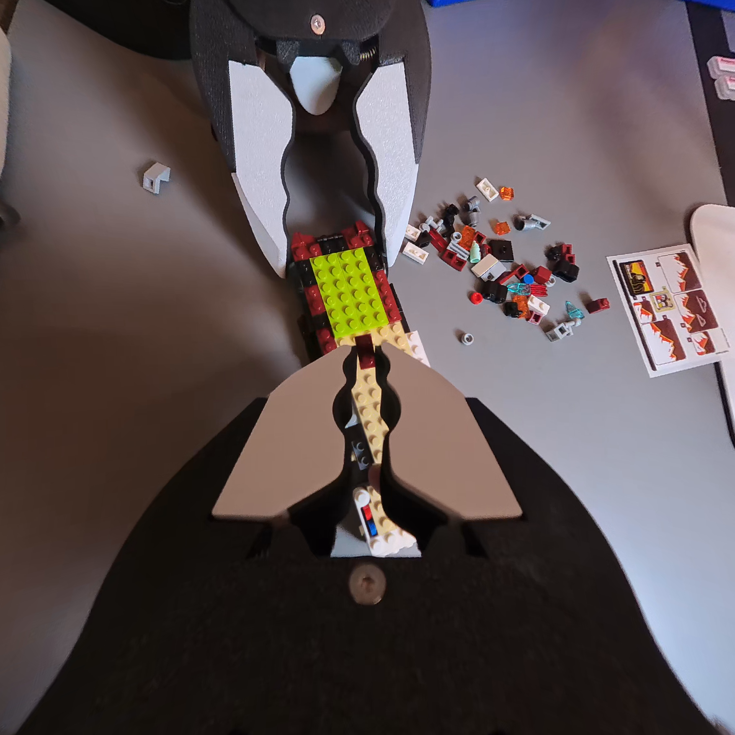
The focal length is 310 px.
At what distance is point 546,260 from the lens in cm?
23.2

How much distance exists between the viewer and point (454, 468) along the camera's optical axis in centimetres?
7.3

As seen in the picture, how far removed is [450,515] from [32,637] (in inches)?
8.14

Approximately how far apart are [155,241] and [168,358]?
7.2 centimetres

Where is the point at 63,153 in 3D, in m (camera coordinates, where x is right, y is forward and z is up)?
(-0.181, 0.184, 0.127)

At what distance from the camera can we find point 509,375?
0.208 metres

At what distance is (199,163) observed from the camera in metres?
0.198

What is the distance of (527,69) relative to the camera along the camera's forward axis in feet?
0.872

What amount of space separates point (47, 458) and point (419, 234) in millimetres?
245

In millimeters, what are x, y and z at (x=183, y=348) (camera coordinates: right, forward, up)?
(-104, 175, 11)

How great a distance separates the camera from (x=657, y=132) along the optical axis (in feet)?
0.917

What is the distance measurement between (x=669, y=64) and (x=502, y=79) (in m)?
0.194

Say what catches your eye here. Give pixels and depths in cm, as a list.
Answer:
- dark red brick (365, 350): 14.9 cm
- sticker sheet (672, 310): 24.2 cm

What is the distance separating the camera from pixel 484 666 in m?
0.041

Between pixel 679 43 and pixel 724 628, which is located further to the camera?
pixel 679 43

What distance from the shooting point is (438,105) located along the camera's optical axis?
0.792ft

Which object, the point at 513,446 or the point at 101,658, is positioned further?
the point at 513,446

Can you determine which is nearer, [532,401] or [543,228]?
[532,401]
